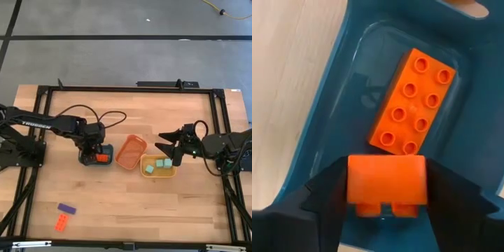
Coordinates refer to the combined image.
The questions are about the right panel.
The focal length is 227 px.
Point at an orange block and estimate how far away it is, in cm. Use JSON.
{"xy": [388, 183], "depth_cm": 9.0}
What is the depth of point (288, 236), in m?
0.041
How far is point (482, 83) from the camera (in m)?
0.156
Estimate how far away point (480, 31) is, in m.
0.143
